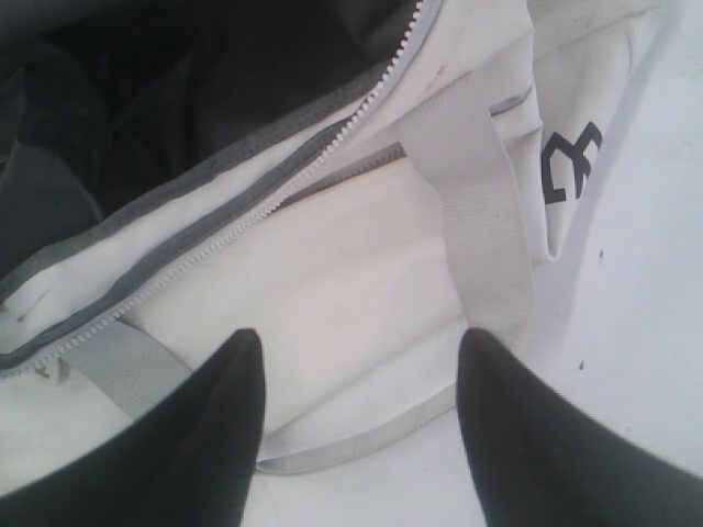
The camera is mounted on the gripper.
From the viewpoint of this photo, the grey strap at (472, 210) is 0.245 meters away.
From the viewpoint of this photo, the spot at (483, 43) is 0.208 meters away.
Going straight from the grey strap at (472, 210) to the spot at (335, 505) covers 0.177 meters.
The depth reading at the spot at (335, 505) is 0.296 meters.
